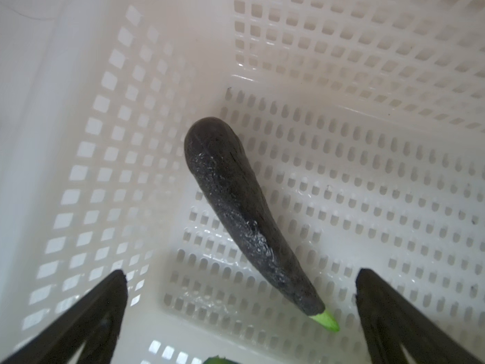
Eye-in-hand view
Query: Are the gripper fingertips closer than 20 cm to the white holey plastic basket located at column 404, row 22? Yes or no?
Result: yes
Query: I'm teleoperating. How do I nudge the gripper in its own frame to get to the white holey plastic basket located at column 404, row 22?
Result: 8.1 cm to the right, 8.9 cm up and 6.5 cm forward
